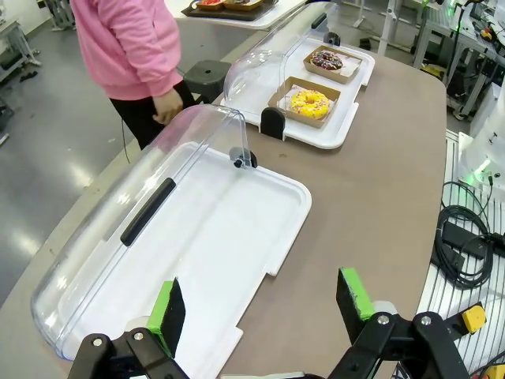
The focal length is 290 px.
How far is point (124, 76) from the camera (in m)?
0.695
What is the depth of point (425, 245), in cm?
47.1
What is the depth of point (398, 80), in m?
0.750
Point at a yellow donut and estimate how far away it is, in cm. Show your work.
Position in the image: (309, 103)
Edges: (292, 98), (328, 108)
Size in pixels = sqrt((328 - 292)^2 + (108 - 98)^2) = 37 px
Physical size ≈ 8.8 cm
Depth = focal length * physical size / size in pixels = 290 * 8.8 / 37 = 69.0 cm
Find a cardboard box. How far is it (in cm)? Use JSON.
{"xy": [332, 94], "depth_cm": 67.3}
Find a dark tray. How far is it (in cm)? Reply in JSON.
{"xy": [253, 15], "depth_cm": 101.9}
